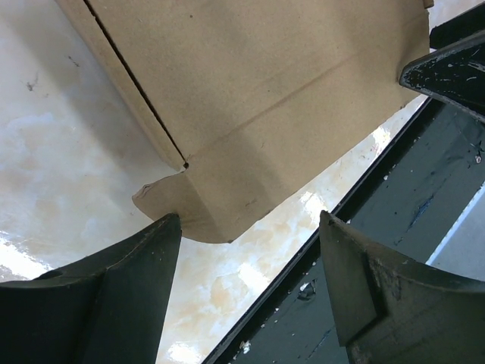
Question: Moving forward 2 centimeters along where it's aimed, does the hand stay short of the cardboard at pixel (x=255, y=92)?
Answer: Yes

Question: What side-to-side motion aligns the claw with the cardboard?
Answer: Right by 0.3 centimeters

